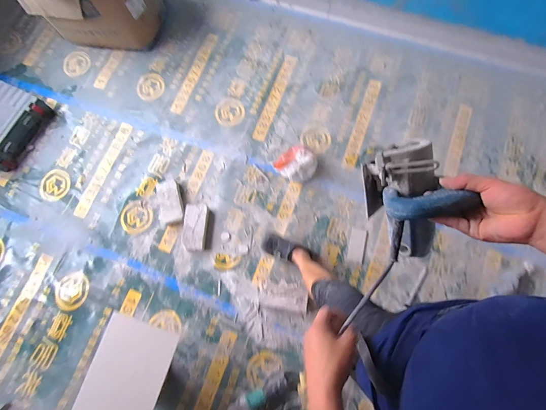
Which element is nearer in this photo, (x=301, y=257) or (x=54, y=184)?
(x=301, y=257)

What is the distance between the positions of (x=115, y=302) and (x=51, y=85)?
1288 millimetres

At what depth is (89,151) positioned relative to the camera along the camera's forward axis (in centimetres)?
152.1

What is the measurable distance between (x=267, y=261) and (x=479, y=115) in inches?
53.33

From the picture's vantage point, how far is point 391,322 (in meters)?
0.577

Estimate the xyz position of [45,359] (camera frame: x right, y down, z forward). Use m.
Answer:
(-1.012, 0.687, 1.263)

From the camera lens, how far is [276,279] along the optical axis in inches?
51.74

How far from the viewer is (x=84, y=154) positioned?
1.523m

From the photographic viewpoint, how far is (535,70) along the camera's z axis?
4.880 feet

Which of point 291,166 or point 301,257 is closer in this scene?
point 301,257

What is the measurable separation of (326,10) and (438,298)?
5.263 feet

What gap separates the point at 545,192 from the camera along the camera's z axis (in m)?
1.383

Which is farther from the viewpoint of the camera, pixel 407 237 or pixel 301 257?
pixel 301 257

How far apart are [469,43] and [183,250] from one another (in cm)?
183.9

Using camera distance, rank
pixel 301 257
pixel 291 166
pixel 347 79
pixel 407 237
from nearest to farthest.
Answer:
pixel 407 237, pixel 301 257, pixel 291 166, pixel 347 79

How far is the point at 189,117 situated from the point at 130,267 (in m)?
0.831

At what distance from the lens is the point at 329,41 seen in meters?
1.591

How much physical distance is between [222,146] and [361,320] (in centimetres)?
112.5

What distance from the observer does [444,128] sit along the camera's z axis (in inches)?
57.62

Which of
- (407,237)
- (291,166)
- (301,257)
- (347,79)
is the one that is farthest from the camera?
(347,79)

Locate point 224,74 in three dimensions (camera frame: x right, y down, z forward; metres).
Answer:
(-0.279, -0.744, 1.616)

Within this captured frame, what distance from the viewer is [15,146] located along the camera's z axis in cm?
149.9

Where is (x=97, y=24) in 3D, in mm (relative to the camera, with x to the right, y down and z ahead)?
(-903, -929, 1459)
